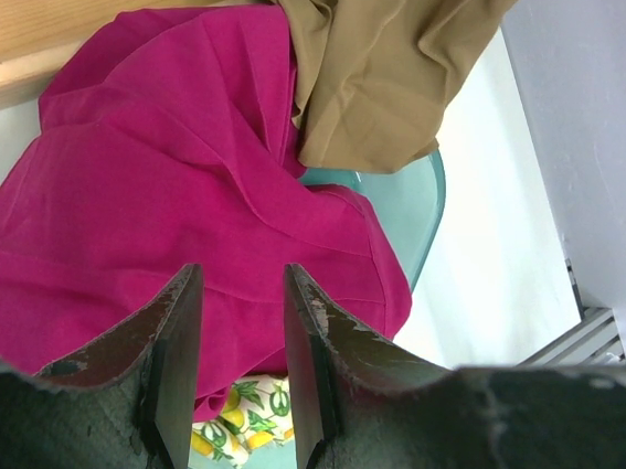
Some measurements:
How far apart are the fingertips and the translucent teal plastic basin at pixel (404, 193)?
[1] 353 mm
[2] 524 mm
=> [1]
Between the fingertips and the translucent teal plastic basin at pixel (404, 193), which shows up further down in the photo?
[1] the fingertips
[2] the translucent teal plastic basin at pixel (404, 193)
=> [1]
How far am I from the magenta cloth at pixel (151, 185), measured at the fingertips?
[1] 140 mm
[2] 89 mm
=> [1]
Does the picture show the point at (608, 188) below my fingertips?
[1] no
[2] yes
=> [1]
